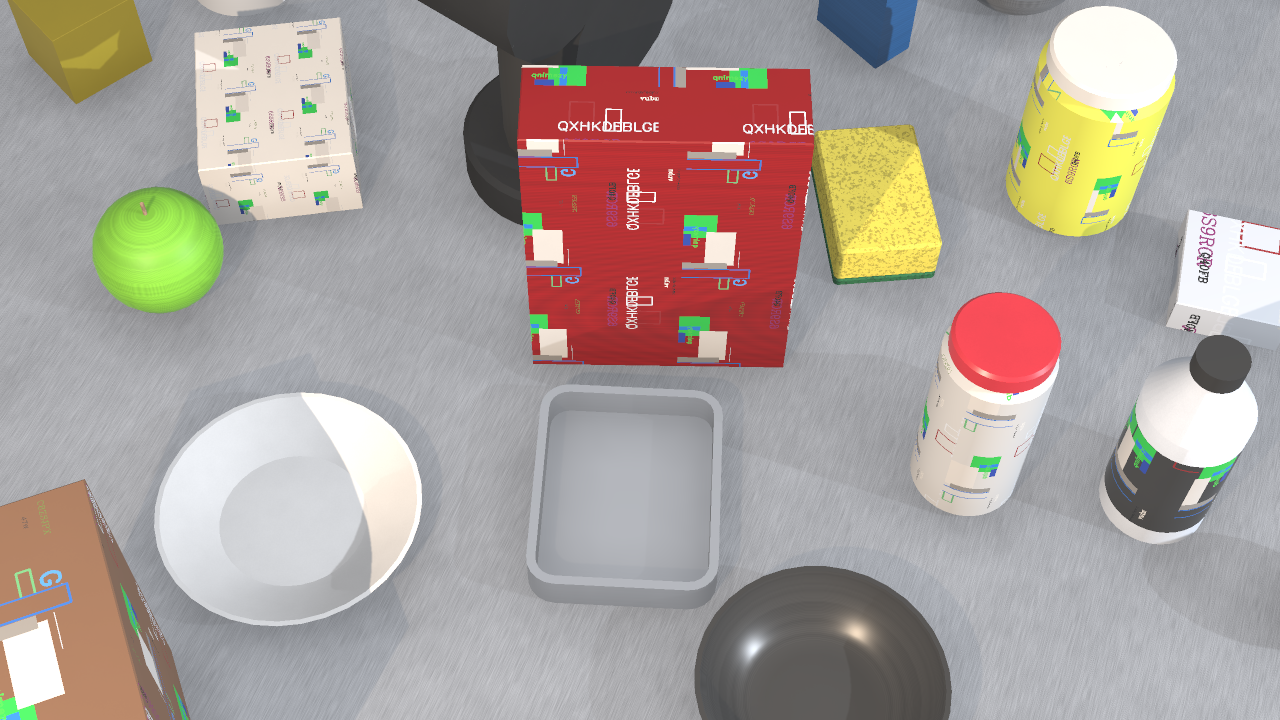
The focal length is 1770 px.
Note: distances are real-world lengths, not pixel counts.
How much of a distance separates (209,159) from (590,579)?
383mm

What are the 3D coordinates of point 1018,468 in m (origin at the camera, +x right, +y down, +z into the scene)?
(0.224, 0.064, 1.046)

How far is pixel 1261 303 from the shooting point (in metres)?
1.14

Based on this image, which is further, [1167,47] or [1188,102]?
[1188,102]

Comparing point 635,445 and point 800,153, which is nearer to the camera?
point 800,153

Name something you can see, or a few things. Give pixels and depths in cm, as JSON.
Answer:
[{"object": "jar", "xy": [1091, 120], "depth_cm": 109.9}, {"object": "sponge", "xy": [874, 205], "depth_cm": 116.5}]

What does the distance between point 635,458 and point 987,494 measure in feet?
0.70

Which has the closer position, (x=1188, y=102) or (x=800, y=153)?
(x=800, y=153)

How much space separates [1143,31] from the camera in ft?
3.65

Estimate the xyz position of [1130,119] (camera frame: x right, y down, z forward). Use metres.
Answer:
(0.304, -0.149, 1.097)

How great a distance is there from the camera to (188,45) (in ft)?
4.23

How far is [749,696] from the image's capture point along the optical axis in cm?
100.8

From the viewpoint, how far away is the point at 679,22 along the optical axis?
4.286 ft

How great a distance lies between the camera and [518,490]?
3.563 feet

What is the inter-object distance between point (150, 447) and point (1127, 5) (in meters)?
0.77

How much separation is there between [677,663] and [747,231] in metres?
0.25

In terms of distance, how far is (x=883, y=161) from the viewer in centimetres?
118.6

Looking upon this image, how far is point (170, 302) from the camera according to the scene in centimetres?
112.0
